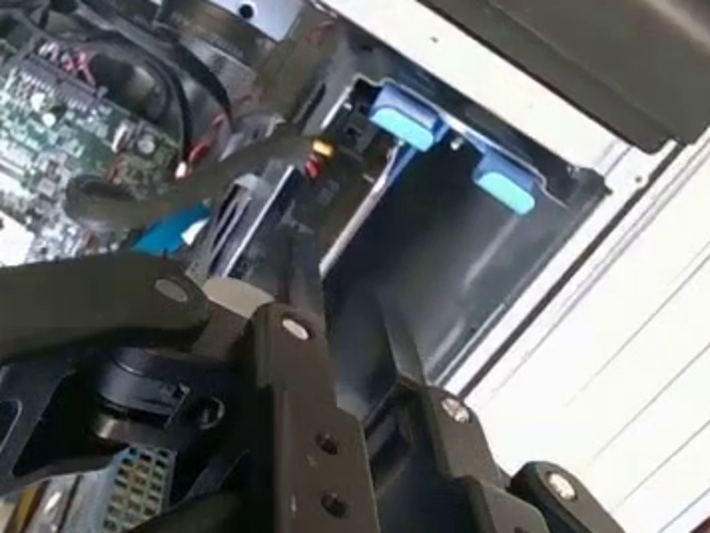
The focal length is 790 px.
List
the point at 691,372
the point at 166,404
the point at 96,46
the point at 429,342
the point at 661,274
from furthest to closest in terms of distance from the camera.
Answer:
the point at 691,372 → the point at 661,274 → the point at 96,46 → the point at 429,342 → the point at 166,404

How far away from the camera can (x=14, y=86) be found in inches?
12.75

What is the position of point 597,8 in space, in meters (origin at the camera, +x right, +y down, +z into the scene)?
(0.052, -0.055, 0.178)

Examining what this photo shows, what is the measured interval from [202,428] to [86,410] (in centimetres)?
1.7

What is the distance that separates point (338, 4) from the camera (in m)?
0.173

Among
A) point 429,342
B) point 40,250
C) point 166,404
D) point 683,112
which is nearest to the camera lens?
point 166,404

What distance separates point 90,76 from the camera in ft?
1.055

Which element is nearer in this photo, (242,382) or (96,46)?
(242,382)

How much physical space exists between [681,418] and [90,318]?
41.6 centimetres

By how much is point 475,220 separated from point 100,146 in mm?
168

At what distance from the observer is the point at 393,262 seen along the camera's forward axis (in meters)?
0.308

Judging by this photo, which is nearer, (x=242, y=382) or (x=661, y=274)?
(x=242, y=382)

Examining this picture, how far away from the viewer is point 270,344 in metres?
0.113

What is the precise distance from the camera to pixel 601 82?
0.184m

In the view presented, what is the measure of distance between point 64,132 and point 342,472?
0.284 meters

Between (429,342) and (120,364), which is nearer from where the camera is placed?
(120,364)

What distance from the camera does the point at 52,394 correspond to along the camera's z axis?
0.307ft

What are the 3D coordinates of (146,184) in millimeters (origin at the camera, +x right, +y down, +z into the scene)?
(-91, -35, 343)

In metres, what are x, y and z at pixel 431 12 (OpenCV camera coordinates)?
(0.016, -0.054, 0.176)

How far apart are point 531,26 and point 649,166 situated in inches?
1.80

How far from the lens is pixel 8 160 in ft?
1.107

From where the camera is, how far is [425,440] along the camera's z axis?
0.387 feet
